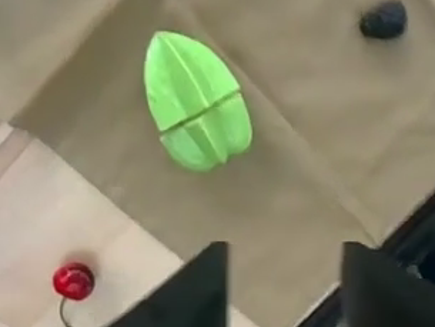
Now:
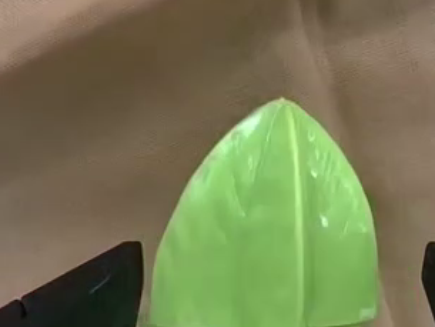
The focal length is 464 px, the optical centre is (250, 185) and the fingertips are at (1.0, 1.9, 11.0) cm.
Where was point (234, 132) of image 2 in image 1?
[149, 51]
